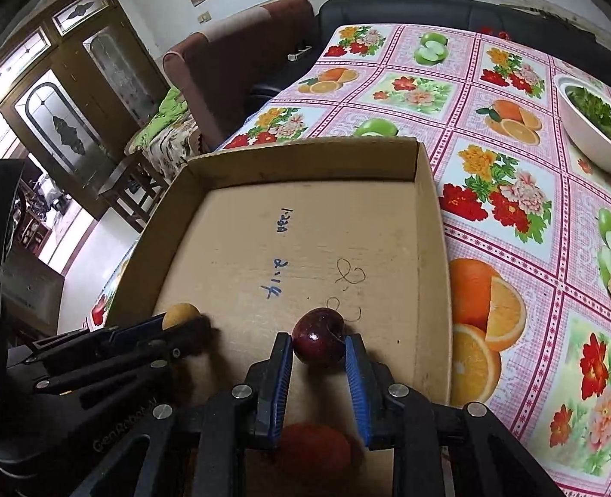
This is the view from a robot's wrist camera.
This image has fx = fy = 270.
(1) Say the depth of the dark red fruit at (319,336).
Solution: 0.118 meters
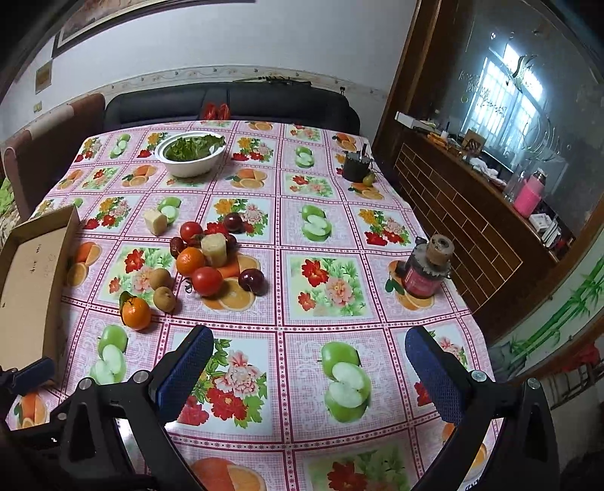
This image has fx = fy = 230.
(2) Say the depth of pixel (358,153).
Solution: 0.494 meters
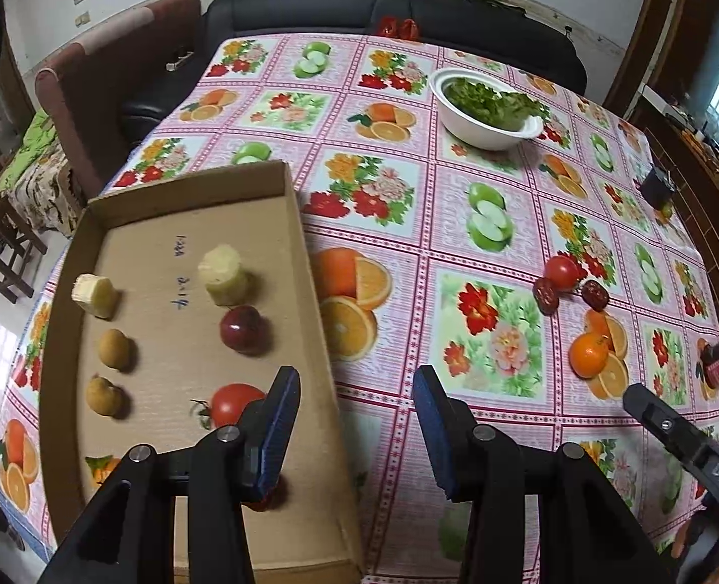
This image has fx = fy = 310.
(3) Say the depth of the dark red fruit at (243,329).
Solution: 0.179 meters
